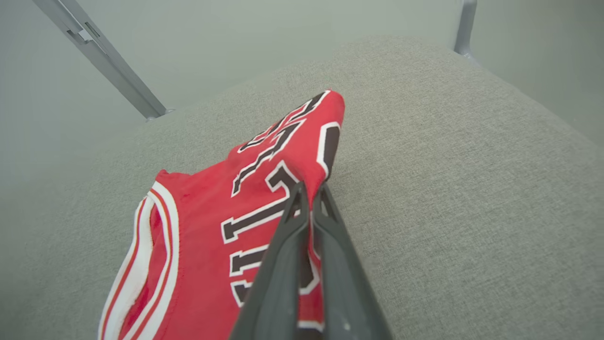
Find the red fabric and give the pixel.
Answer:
(203, 245)

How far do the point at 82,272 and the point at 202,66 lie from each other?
1.855 feet

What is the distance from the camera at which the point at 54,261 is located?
0.794 ft

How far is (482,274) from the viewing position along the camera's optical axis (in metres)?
0.152

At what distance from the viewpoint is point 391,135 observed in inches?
9.45

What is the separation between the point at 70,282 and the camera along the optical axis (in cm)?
22.1

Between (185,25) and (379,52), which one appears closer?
(379,52)

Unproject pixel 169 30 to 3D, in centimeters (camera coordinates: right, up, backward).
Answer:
(-32.6, 33.6, -55.8)

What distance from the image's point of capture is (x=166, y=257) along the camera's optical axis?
0.173m

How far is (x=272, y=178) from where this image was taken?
122 mm

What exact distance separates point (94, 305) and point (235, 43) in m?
0.614

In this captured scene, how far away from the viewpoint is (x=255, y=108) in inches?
12.90

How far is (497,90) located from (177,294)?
0.353 metres

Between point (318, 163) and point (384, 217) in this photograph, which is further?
point (384, 217)

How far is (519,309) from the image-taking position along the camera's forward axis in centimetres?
13.8

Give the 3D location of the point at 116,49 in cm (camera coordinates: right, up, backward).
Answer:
(-46.3, 29.4, -56.0)

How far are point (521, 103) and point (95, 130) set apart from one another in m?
0.974

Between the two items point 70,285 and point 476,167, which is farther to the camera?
point 70,285
